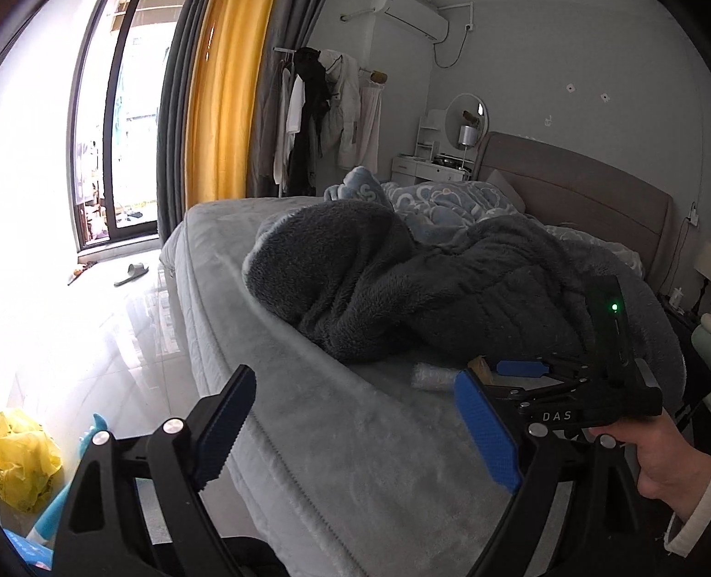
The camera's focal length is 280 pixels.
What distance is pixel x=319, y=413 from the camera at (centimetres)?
Depth: 26.4cm.
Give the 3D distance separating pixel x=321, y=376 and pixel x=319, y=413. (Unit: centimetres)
5.2cm or so.
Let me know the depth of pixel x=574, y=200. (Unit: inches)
Its depth is about 52.8in.
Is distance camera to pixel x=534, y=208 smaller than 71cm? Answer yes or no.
No.
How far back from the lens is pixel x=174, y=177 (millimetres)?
Pixel x=174, y=177 sits about 1339mm away.
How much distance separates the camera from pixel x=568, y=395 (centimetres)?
Roughly 14.3cm.
